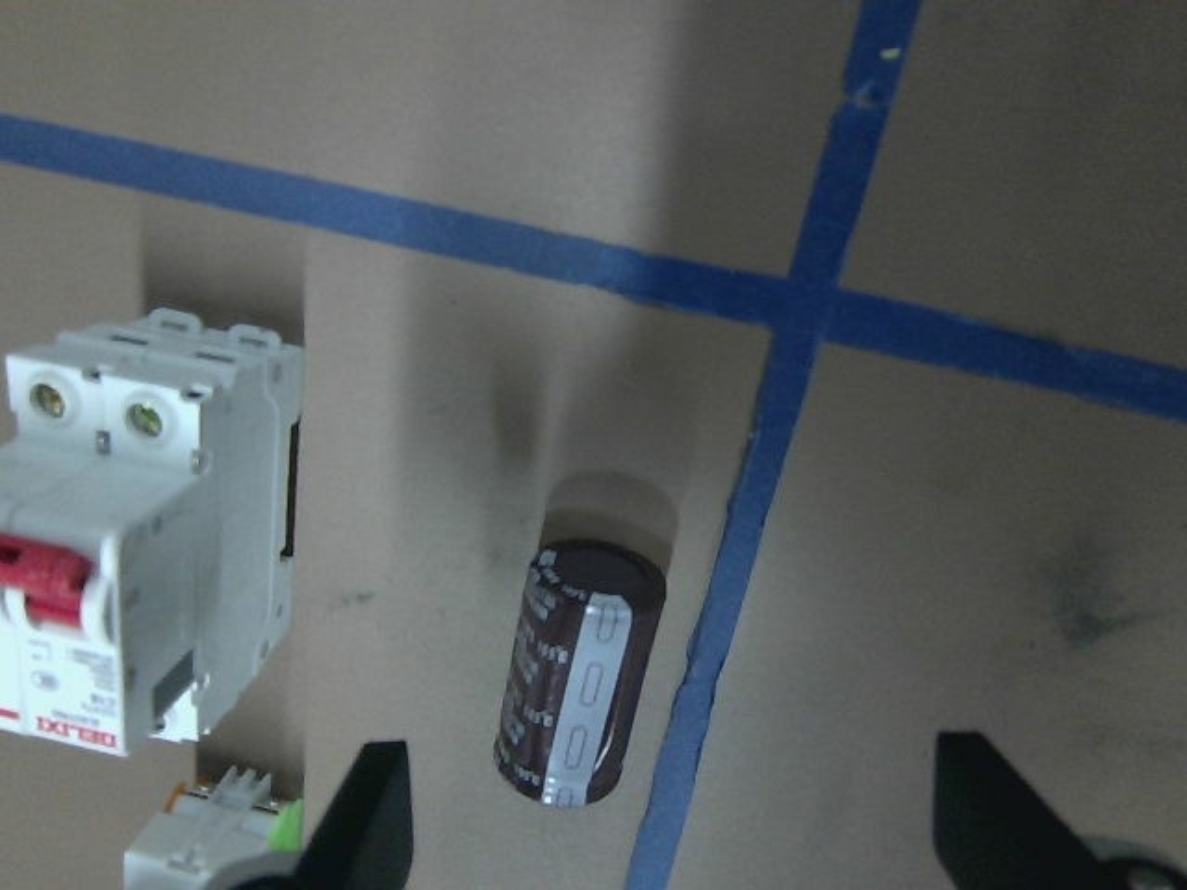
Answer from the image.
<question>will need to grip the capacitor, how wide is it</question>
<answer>About 2.8 centimetres</answer>
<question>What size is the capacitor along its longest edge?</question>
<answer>About 5.7 centimetres</answer>
